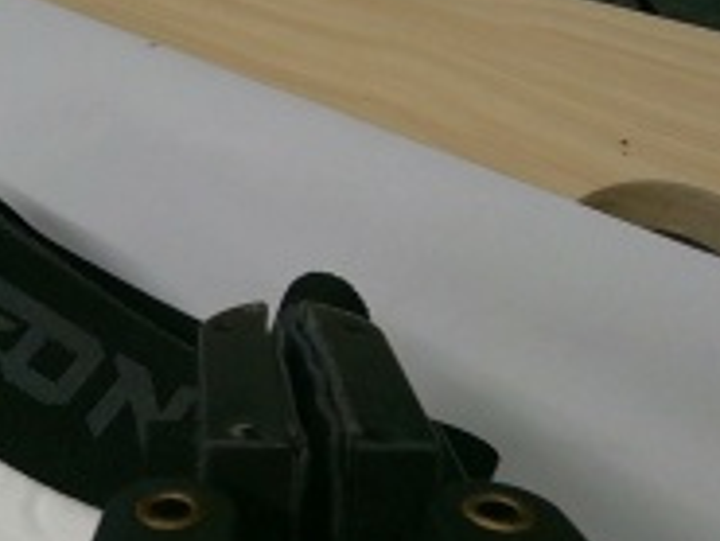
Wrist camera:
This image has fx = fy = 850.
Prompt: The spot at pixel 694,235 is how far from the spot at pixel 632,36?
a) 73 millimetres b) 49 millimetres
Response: a

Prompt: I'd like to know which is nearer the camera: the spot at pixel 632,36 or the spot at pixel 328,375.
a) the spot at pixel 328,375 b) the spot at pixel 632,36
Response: a

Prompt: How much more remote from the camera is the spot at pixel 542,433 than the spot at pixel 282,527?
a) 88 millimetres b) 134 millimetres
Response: a

